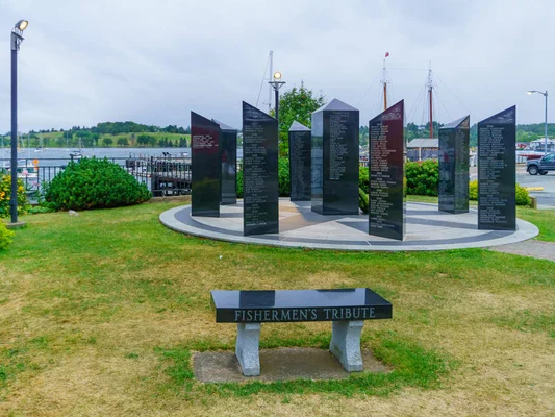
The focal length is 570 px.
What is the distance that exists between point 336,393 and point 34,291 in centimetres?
453

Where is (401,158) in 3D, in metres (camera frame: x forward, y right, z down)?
(10.42, 2.26, -0.90)

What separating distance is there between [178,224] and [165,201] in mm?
5929

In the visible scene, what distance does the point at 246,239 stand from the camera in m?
10.6

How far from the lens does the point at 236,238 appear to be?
10707 millimetres

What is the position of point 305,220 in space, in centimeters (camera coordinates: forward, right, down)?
(1335, 66, 28)

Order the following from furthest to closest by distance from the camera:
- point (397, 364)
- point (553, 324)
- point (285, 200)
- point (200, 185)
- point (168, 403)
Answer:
point (285, 200) > point (200, 185) > point (553, 324) > point (397, 364) > point (168, 403)

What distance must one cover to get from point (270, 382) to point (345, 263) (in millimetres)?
4268

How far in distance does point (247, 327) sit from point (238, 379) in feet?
1.45

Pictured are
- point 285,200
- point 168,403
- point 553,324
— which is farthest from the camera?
point 285,200

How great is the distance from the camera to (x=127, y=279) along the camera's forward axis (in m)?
7.90

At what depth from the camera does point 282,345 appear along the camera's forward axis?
570 centimetres

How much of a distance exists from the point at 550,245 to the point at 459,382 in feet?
21.9

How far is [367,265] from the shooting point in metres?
8.76

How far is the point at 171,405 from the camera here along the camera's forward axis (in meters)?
4.30

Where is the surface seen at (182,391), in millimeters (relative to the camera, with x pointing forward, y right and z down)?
(4530, -757, 1459)

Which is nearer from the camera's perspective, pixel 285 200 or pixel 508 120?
pixel 508 120

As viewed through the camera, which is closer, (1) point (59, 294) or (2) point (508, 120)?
(1) point (59, 294)

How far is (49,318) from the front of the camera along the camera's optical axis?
6289 mm

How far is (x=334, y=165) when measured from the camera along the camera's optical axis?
13.8 m

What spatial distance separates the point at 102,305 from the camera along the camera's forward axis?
676cm

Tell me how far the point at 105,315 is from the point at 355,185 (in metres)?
8.78

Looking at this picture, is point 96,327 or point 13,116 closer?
point 96,327
